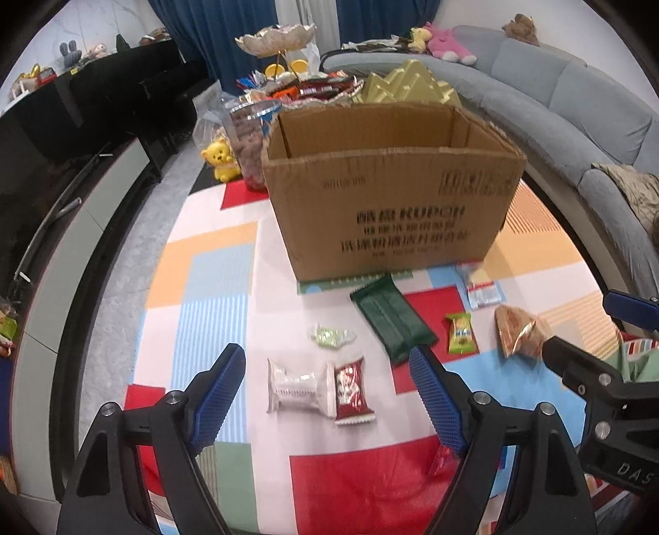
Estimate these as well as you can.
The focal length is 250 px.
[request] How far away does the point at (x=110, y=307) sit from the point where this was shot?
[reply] 34 inches
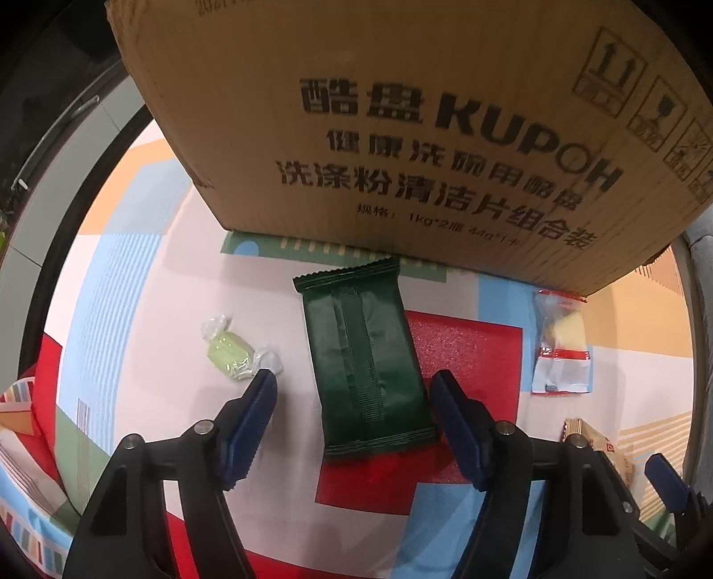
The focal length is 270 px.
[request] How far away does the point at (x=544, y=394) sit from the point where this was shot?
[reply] 5 inches
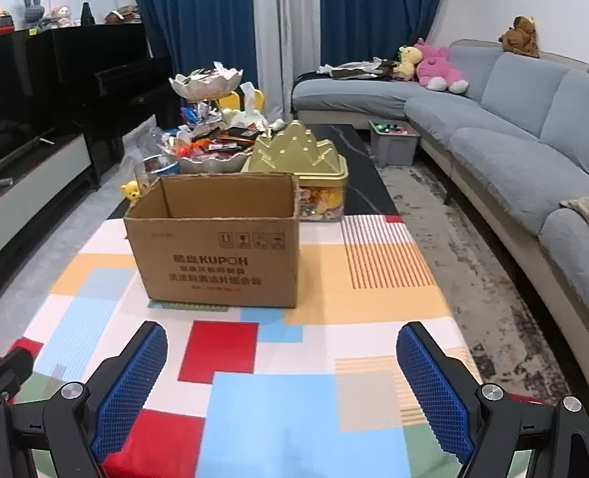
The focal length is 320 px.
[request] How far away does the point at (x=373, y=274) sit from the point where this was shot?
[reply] 21 inches
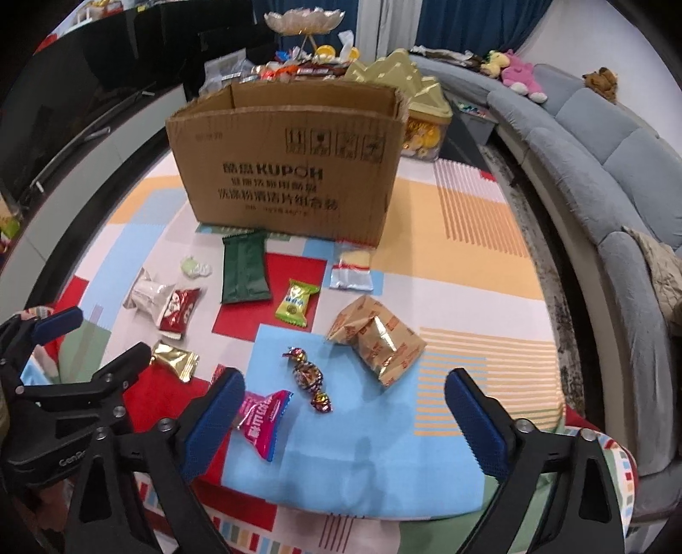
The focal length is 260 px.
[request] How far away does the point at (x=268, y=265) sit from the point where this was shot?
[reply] 11 inches
